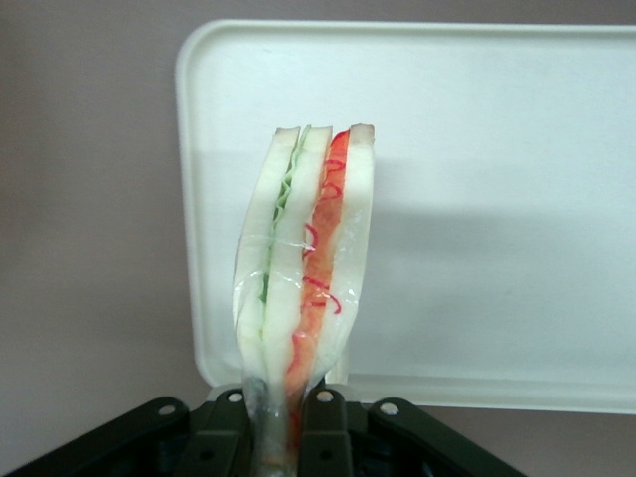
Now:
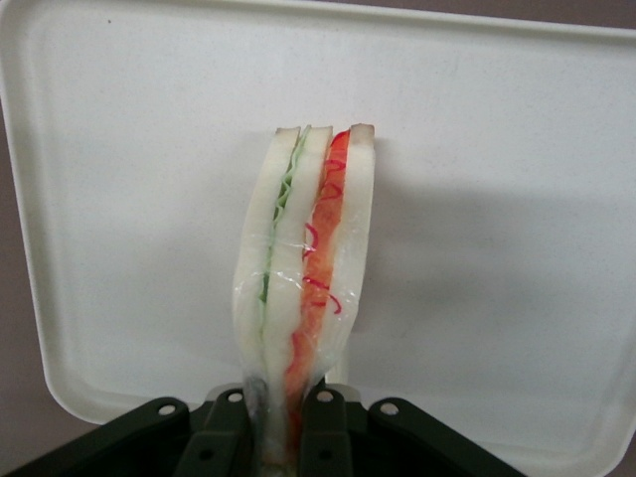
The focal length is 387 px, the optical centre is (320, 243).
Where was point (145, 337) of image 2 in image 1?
hidden
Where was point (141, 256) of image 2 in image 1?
hidden
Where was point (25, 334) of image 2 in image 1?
[173, 322]
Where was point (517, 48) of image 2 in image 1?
[596, 45]
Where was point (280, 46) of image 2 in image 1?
[406, 58]
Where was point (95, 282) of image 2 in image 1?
hidden
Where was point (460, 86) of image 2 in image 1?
[551, 80]
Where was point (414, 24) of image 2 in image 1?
[514, 34]
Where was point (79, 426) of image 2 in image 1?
hidden
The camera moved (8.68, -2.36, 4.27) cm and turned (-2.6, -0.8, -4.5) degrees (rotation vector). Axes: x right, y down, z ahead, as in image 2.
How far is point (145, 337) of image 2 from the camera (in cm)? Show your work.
Match in image 1: hidden, so can't triangulate
Depth by eye ≈ 25.3 cm
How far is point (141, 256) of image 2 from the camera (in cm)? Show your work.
Match in image 1: hidden, so can't triangulate
Depth by eye ≈ 23.6 cm
